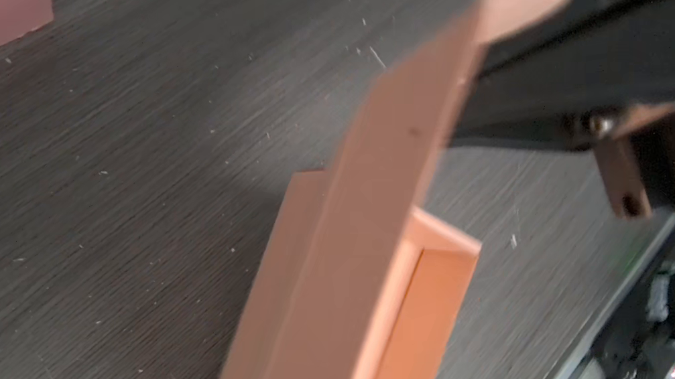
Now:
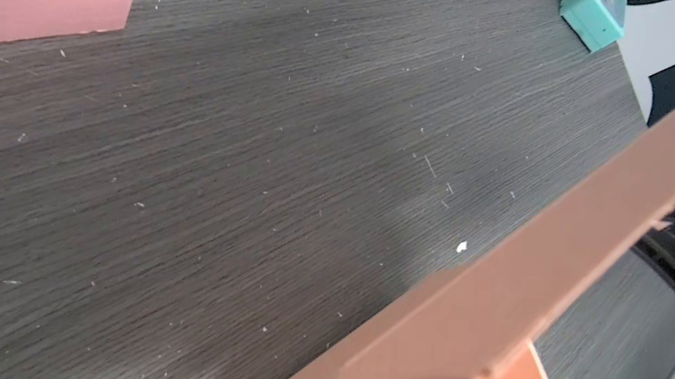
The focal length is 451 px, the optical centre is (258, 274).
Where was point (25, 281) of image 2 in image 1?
[29, 256]
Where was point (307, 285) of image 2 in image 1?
[266, 203]
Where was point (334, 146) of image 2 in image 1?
[272, 67]
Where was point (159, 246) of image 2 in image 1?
[128, 202]
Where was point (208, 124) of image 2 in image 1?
[147, 84]
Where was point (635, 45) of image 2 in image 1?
out of view
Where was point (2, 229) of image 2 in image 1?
[1, 221]
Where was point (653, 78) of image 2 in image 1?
out of view
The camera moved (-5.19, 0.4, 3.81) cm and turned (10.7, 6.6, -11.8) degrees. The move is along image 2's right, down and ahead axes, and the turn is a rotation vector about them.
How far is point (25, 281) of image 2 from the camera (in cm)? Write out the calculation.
In image 1: (29, 256)
Lens distortion: small
Without the rotation = (29, 256) rotated by (-10.7, -6.6, 11.8) degrees = (-40, 286)
Disparity in x = -40 - 25 = -65 px
Pixels from centre = -40 - 258 = -298 px
Depth = (focal length * move right - pixels from centre * move ahead) / disparity = (451 * (-5.19) - (-298) * 3.81) / (-65) = (-2340.69 - (-1135.38)) / (-65) = -1205.31 / (-65) = 18.5 cm
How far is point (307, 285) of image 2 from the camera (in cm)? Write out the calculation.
In image 1: (266, 203)
Lens distortion: small
Without the rotation = (266, 203) rotated by (-10.7, -6.6, 11.8) degrees = (220, 285)
Disparity in x = 220 - 307 = -87 px
Pixels from centre = 220 - 258 = -38 px
Depth = (focal length * move right - pixels from centre * move ahead) / disparity = (451 * (-5.19) - (-38) * 3.81) / (-87) = (-2340.69 - (-144.78)) / (-87) = -2195.91 / (-87) = 25.2 cm
